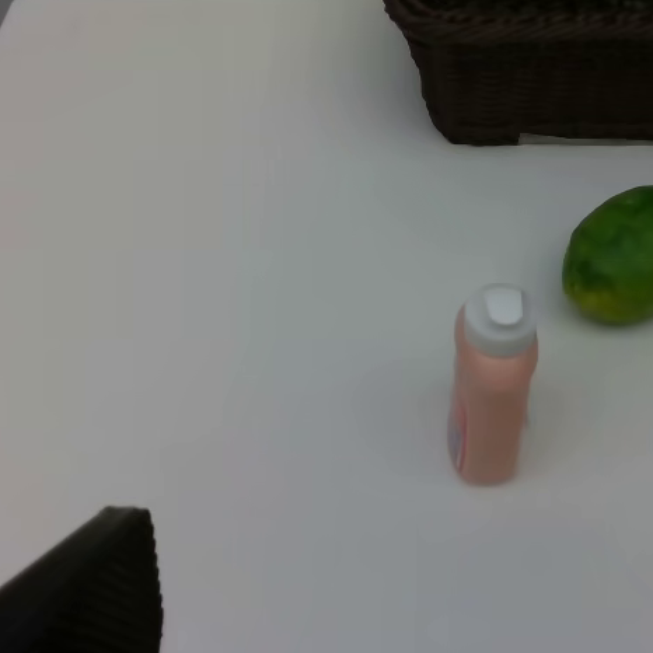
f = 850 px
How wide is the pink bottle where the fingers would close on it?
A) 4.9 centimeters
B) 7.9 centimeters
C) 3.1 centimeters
C

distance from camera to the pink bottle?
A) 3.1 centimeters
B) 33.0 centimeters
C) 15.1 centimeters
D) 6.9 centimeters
B

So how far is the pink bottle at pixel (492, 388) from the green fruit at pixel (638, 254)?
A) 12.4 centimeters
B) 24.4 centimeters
A

